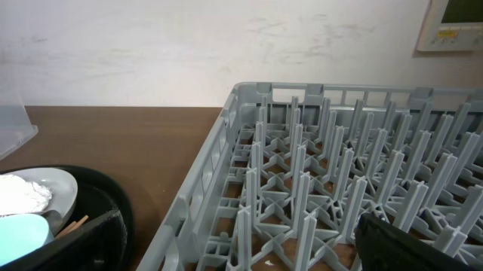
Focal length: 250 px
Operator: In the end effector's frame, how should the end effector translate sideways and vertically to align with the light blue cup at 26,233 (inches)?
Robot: 7.3 inches left, 3.7 inches down
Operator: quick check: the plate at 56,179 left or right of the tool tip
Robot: left
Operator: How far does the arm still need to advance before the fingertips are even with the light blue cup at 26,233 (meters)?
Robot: about 0.082 meters
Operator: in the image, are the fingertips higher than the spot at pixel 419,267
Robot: yes
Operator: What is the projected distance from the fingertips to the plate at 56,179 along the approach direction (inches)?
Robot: about 9.0 inches
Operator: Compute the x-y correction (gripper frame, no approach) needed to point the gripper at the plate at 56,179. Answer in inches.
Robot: 10.8 inches left, 5.5 inches down
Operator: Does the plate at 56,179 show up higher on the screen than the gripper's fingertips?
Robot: yes
